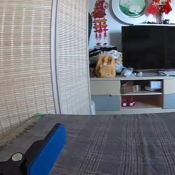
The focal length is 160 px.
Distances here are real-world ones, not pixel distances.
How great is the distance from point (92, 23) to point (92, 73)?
0.846 m

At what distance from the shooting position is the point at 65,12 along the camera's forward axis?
0.991 m

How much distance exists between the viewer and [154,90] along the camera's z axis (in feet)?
5.616

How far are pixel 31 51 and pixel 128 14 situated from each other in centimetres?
174.7

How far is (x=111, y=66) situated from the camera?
5.984 ft

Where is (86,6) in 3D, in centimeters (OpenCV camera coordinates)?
(-4.6, -71.1, 126.4)

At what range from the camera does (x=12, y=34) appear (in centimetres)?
76.1

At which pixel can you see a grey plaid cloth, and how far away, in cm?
[130,155], 42.6 cm

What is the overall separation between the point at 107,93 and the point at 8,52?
4.153ft

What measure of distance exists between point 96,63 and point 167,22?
122.3cm

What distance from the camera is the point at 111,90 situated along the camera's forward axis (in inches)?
70.55

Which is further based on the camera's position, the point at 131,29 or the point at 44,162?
the point at 131,29

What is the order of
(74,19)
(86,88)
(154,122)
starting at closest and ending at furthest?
(154,122) → (74,19) → (86,88)

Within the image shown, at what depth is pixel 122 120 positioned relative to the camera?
0.701 m

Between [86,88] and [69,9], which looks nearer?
[69,9]

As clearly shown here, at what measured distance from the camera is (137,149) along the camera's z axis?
44.8 cm

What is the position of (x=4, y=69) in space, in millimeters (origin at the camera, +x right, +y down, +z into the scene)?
(-463, -86, 764)

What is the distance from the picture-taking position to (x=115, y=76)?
1.843m
